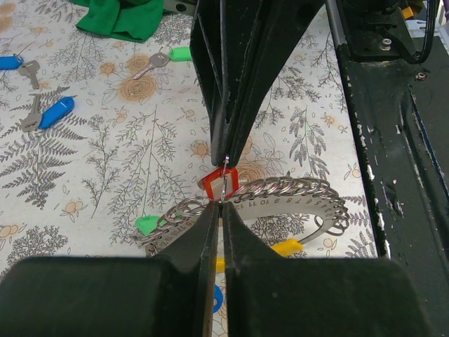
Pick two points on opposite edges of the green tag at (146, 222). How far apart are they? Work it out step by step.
True span ≈ 1.6 cm
Endpoints: (140, 229), (154, 215)
Span in the image = √((154 - 140)² + (229 - 215)²) = 20 px
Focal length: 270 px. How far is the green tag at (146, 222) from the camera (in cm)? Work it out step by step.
Depth = focal length · true span / span in the image = 270 · 1.6 / 20 = 21.6 cm
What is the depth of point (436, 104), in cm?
27.4
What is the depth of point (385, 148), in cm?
25.8
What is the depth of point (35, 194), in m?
0.26
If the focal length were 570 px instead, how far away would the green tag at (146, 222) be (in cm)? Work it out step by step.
Depth = focal length · true span / span in the image = 570 · 1.6 / 20 = 45.6 cm
